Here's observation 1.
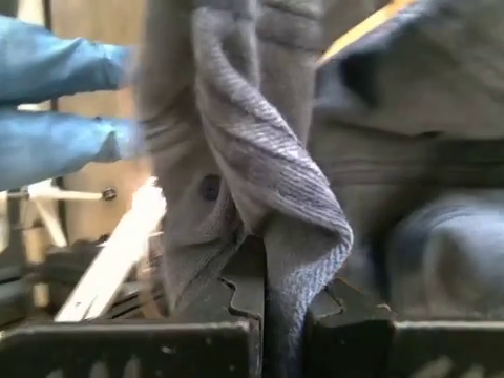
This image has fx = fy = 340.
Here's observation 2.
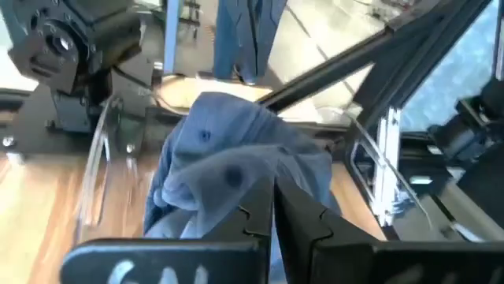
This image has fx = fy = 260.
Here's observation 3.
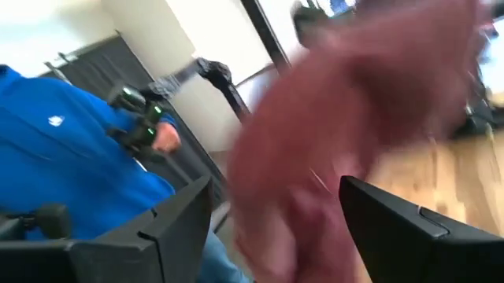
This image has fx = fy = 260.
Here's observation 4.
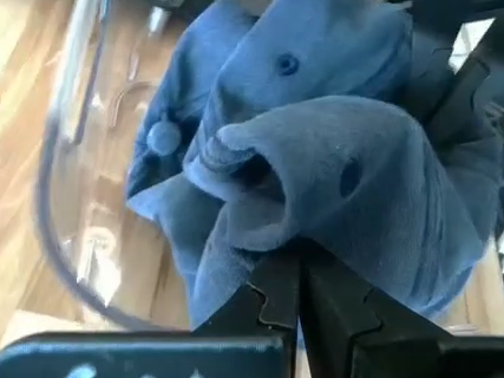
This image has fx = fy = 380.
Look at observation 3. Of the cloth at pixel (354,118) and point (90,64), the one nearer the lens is the cloth at pixel (354,118).
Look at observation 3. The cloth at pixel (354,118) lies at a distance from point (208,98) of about 329.2 centimetres.
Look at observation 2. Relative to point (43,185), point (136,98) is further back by 6.8 centimetres.
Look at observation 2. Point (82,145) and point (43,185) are 5.1 centimetres apart.
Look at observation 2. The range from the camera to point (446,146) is 47.3 centimetres.
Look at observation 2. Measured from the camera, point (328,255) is 5.3 centimetres away.
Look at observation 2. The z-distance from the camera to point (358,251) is 4.2 centimetres.
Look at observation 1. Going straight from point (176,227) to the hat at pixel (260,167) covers 4.6 centimetres.
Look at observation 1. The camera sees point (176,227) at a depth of 11.9 centimetres.
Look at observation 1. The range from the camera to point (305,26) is 10.5 centimetres.
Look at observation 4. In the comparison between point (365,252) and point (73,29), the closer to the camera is point (365,252).
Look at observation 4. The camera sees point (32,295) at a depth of 15.8 centimetres.
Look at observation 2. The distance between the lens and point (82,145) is 26.4 centimetres.
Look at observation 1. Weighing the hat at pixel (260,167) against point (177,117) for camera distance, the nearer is the hat at pixel (260,167).
